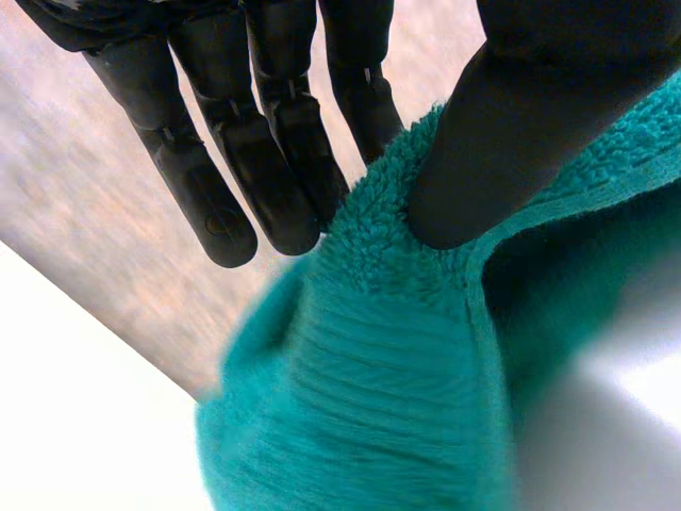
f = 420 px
**Question:** Quick one: depth of the surface at column 115, row 342? Use cm.
**Answer:** 41.9

**Question:** Measure the straight-line distance from the surface at column 115, row 342 to the surface at column 169, row 477. Use cm.
**Answer:** 15.9

**Question:** Find the distance between the surface at column 169, row 477 and the camera. Use cm.
**Answer:** 32.4

**Question:** What's the depth to the surface at column 179, row 229? Use cm.
**Answer:** 44.3

**Question:** Depth estimate for the surface at column 132, row 233, please. Use cm.
**Answer:** 43.5

**Question:** If I drew a straight line from the surface at column 112, row 345 to the surface at column 430, row 26, how long would it be? Use cm.
**Answer:** 48.0

